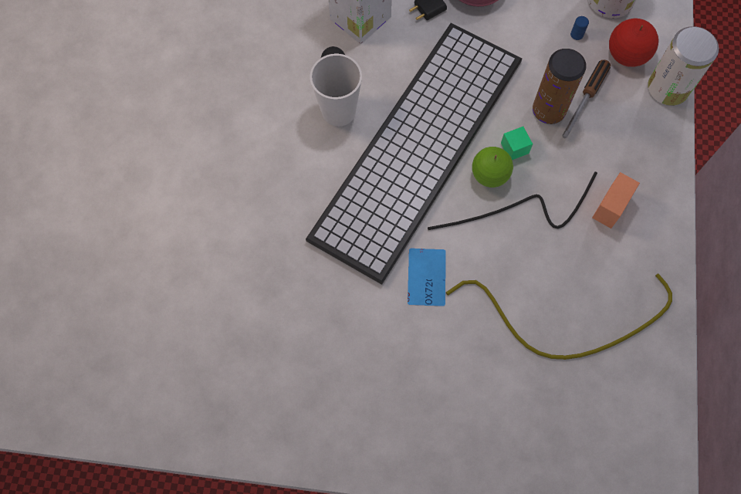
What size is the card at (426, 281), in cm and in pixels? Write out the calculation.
Actual size ~ 8.4 cm
Opposite edges: (426, 305), (427, 248)
Size in the image = sqrt((427 - 426)**2 + (305 - 248)**2) = 57 px
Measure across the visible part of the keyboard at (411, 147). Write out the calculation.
Actual size ~ 12.8 cm
Opposite edges: (380, 128), (450, 172)
Size in the image = sqrt((450 - 380)**2 + (172 - 128)**2) = 83 px
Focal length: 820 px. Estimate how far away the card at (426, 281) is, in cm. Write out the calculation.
Distance from the camera = focal length * actual size / size in the image = 820 * 8.4 / 57 = 120.8 cm
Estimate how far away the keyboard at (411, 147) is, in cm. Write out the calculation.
Distance from the camera = focal length * actual size / size in the image = 820 * 12.8 / 83 = 126.5 cm
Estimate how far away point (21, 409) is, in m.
1.122
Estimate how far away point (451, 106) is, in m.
1.260
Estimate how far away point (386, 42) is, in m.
1.319
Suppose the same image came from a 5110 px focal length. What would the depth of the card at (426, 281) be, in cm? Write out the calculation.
Distance from the camera = focal length * actual size / size in the image = 5110 * 8.4 / 57 = 753.1 cm
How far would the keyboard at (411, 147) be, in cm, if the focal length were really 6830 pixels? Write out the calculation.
Distance from the camera = focal length * actual size / size in the image = 6830 * 12.8 / 83 = 1053.3 cm
